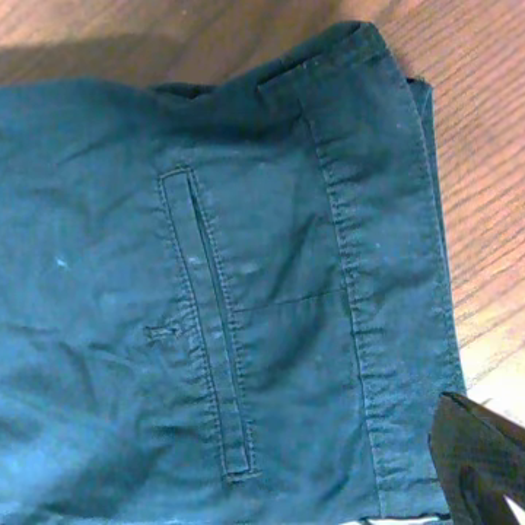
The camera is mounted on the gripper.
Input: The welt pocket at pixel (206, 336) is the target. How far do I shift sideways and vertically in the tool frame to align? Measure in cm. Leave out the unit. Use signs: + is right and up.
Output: (0.5, -5.9)
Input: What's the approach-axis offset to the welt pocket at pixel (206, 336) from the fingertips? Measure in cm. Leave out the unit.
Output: 12.4
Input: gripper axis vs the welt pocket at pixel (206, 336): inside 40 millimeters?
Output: No.
